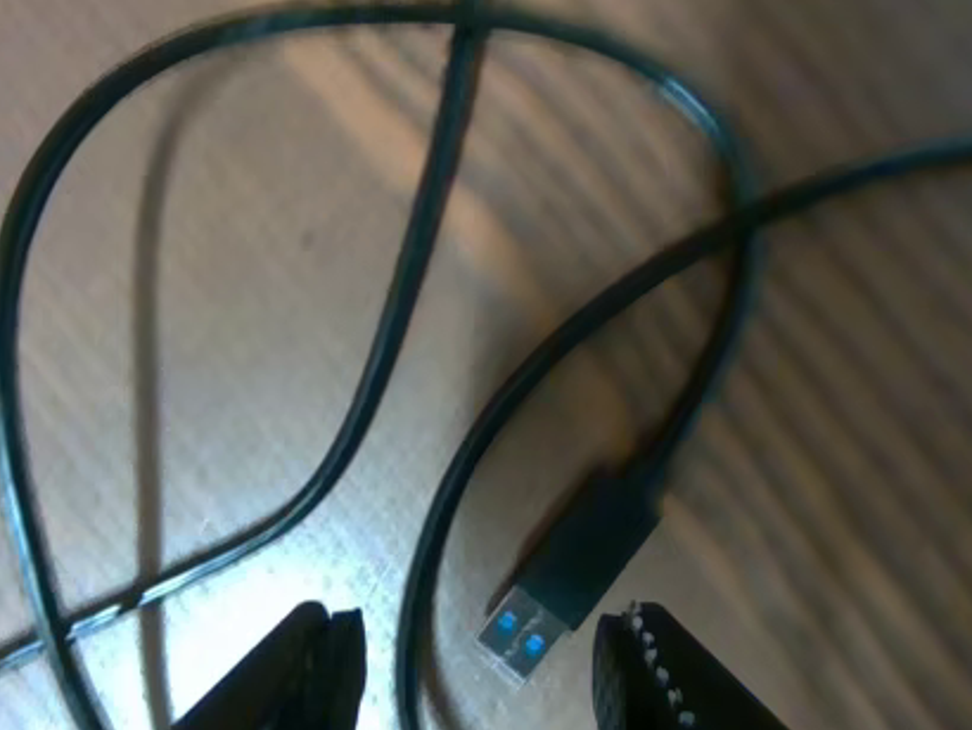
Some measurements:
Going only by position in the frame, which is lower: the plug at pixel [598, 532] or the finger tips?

the finger tips

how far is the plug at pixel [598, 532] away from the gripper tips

5.2 cm

